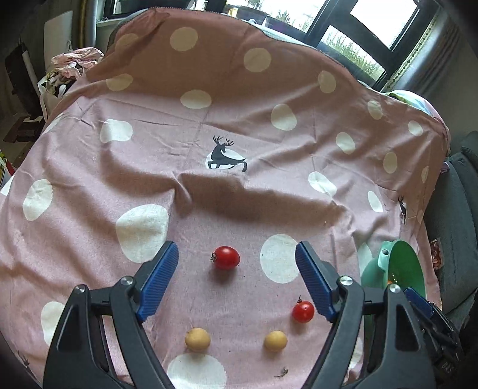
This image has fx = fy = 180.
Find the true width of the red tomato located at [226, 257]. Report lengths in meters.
0.029

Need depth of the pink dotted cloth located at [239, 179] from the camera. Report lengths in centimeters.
23.7

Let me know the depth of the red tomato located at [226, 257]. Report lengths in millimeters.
193

